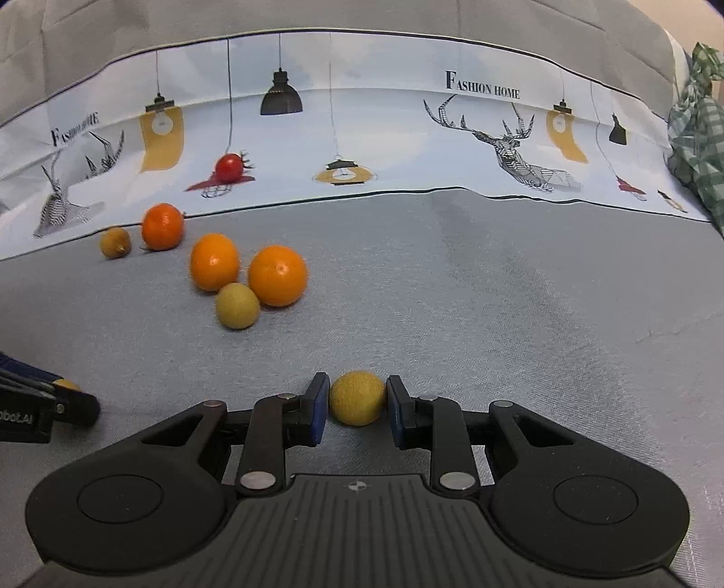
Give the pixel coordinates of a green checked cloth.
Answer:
(699,131)

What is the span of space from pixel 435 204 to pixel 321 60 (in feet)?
0.910

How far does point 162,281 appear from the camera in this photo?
0.223 metres

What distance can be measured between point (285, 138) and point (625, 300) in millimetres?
416

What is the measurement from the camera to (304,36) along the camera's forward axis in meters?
0.348

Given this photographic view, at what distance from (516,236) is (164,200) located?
35.7 cm

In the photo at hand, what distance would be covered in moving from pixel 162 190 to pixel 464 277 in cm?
33.5

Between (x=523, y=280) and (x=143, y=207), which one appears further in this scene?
(x=143, y=207)

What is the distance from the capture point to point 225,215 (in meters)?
0.288

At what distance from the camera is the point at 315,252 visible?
248 millimetres

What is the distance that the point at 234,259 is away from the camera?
0.704 feet

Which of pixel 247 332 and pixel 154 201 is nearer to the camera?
pixel 247 332

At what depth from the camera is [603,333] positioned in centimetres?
19.5

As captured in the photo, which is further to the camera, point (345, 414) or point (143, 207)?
point (143, 207)

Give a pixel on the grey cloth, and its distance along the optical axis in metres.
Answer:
[521,294], 0.221 metres

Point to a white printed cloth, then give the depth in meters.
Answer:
(407,149), 0.388 meters

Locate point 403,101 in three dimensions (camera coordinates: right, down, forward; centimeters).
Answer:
(6.2, -28.9, 42.2)

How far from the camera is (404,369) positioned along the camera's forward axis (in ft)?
0.583

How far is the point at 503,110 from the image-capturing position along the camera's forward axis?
43.8cm

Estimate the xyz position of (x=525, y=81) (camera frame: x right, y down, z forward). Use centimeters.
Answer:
(26.5, -35.6, 41.1)
